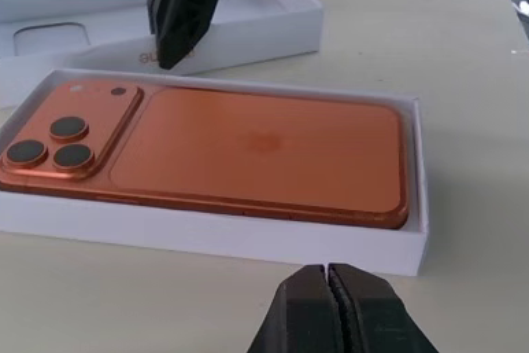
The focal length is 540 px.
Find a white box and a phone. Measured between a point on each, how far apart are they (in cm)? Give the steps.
White box: pixel (387, 252), depth ≈ 18.8 cm
Phone: pixel (106, 139), depth ≈ 21.1 cm
Offset across the image ≈ 11.4 cm
Depth offset = 21.1 - 18.8 = 2.3 cm
Straight-line distance = sqrt(offset across the image^2 + depth offset^2) = sqrt(11.4^2 + 2.3^2) = 11.6 cm
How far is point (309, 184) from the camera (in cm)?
19.6
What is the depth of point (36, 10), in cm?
33.7
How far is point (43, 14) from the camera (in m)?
0.339
